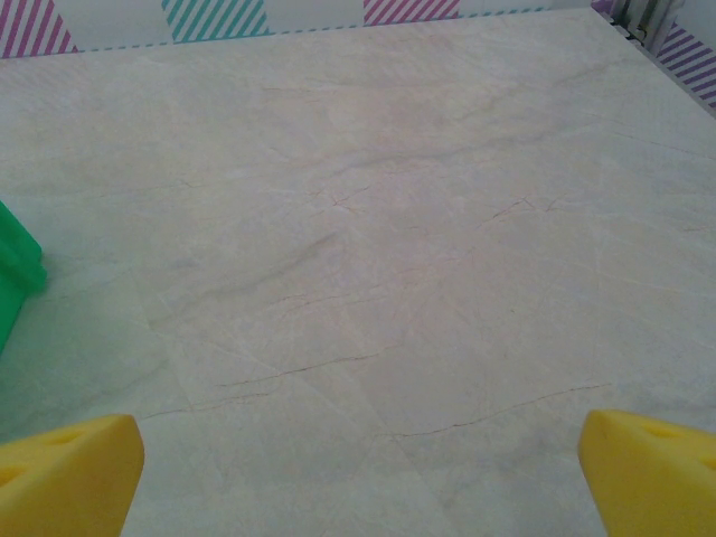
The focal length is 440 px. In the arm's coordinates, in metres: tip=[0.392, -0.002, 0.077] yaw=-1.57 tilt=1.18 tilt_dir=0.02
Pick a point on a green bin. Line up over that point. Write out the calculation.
Green bin: at (24, 274)
Spot straight below the gripper: (366, 510)
Offset right in the picture ~ -0.149 m
Offset up in the picture ~ 0.090 m
Picture right, in the arm's axes = (cos(yaw), sin(yaw)) = (cos(-1.57), sin(-1.57)) = (0.001, -1.000)
Picture up, in the arm's axes = (-sin(yaw), cos(yaw)) = (1.000, 0.001)
Move = offset right * picture right + offset up * picture up = -0.149 * (0.001, -1.000) + 0.090 * (1.000, 0.001) = (0.090, 0.149) m
Goal = tip + move = (0.392, -0.002) + (0.090, 0.149) = (0.482, 0.147) m
Distance to move = sqrt(0.090**2 + 0.149**2) = 0.174 m
Lined up to begin with (within 0.02 m)? 0.174 >= 0.02, so no
